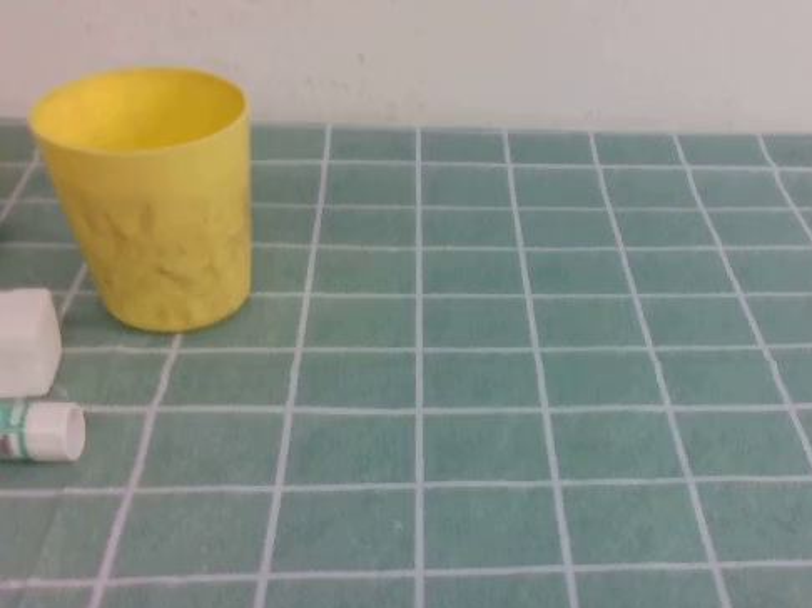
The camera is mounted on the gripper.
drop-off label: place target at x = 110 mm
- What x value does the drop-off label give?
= The drop-off label gives x = 110 mm.
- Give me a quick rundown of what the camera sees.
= A yellow cup stands upright on a green surface with a grid of white lines, with a pale wall behind it. At the left edge, a white object and a white-capped tube or bottle are partly cut off. The rest of the surface is empty.
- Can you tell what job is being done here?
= Not clear, maybe tabletop pick-and-place
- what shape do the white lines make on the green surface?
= A grid of rectangles
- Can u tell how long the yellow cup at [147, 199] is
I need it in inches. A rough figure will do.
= 4
